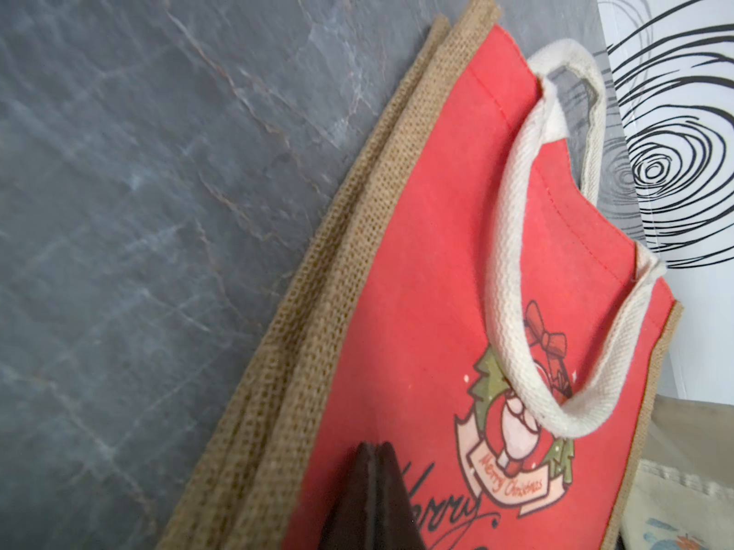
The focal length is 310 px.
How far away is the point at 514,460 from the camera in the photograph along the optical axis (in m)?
0.136

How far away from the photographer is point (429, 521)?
0.359 feet

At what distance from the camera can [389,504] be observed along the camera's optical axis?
0.215 feet

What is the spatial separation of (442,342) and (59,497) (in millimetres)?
106

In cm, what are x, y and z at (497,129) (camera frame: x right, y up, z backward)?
(6.0, 6.3, -14.0)

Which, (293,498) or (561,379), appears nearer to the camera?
(293,498)

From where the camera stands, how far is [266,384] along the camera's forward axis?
81mm

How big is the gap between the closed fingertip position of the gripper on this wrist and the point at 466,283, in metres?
0.067

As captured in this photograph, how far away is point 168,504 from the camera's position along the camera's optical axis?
0.072 meters

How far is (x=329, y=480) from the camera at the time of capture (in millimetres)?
87

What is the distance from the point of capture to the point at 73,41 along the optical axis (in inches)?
2.68

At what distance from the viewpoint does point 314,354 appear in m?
0.083

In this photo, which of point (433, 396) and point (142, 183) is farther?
point (433, 396)

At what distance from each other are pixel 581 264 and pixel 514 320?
0.308 feet

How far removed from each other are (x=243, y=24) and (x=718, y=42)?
1.704 feet

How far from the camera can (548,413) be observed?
5.33 inches

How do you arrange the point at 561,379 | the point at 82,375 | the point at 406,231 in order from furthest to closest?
the point at 561,379, the point at 406,231, the point at 82,375

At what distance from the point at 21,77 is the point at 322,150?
0.222 feet

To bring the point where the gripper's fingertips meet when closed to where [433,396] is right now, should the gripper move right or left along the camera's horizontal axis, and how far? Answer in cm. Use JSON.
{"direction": "right", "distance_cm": 2.2}

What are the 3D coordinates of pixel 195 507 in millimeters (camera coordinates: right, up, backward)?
(-40, -51, -72)

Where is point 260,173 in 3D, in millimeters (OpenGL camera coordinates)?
(-31, 28, -91)

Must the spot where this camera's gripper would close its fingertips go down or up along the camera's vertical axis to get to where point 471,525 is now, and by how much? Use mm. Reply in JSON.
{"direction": "down", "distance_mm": 43}

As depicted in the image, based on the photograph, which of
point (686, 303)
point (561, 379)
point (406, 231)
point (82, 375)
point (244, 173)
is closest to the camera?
point (82, 375)

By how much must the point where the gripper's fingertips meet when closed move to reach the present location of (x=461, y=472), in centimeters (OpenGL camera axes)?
(3.4, -2.1, -2.4)

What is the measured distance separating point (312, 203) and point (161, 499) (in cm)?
8.1

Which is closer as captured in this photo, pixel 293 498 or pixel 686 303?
pixel 293 498
